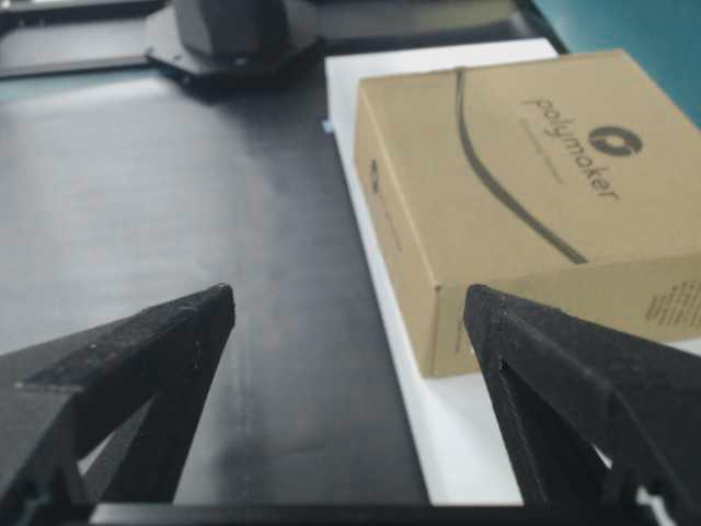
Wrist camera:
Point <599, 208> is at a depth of 15.9 inches.
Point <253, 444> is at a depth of 16.6 inches.
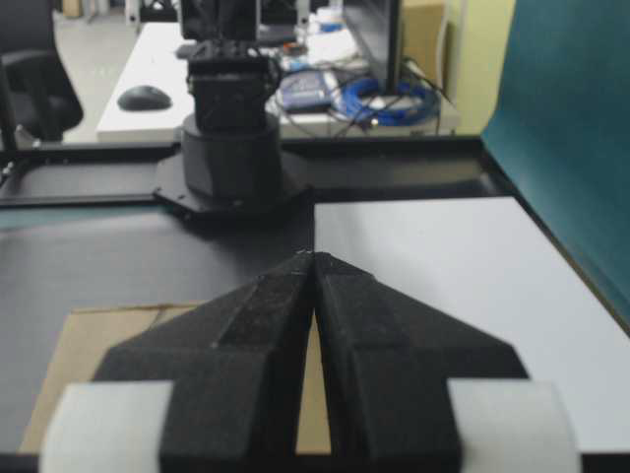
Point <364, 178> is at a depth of 31.8 inches.
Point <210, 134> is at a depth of 26.3 inches.
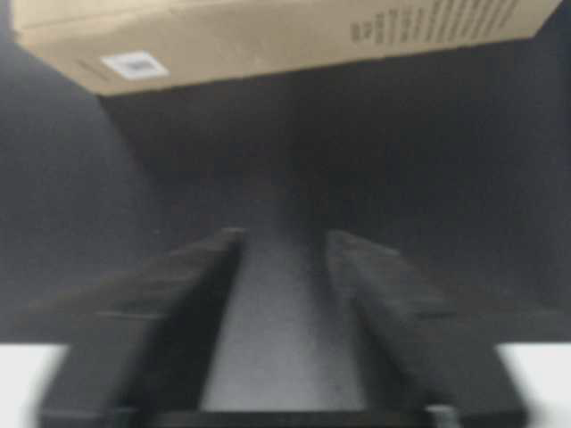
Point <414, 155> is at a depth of 9.0 inches.
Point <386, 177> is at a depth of 9.1 inches.
